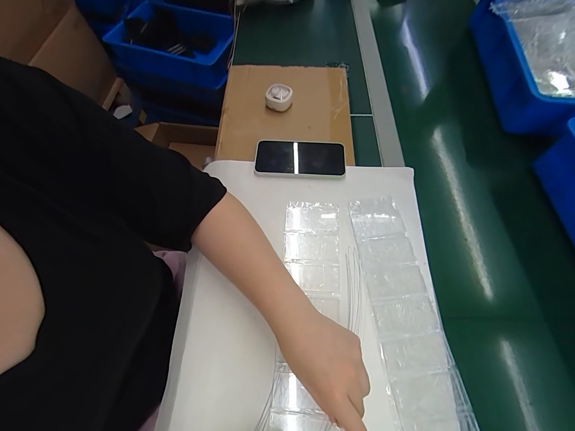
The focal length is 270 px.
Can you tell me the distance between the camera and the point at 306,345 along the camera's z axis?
11.06 inches

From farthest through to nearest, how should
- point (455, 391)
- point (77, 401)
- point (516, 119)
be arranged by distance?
point (516, 119) → point (455, 391) → point (77, 401)

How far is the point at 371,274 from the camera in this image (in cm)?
39.5

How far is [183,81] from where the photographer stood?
101.0cm

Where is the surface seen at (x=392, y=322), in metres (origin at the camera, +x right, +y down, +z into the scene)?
(0.142, 0.145, 0.366)

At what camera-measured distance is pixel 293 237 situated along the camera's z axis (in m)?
0.420

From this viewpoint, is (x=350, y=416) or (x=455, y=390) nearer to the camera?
(x=350, y=416)

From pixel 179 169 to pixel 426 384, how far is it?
40.9 cm

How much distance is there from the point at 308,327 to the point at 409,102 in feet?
4.113

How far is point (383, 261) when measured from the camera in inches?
15.85

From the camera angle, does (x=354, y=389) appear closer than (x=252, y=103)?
Yes

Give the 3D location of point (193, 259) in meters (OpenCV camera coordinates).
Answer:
(-0.143, 0.067, 0.411)

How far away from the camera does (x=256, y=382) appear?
13.14 inches

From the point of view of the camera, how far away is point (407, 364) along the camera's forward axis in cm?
34.2

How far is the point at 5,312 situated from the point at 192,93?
1007mm

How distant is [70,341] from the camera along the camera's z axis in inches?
8.67

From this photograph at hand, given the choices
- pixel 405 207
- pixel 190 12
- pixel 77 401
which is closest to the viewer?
pixel 77 401

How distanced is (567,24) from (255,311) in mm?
766

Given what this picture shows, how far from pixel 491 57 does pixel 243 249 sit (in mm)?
765

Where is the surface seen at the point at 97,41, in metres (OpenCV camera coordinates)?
(-1.269, -1.162, 1.805)

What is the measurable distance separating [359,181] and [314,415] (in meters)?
0.342

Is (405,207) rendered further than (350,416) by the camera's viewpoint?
Yes

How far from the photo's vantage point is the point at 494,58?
643 mm
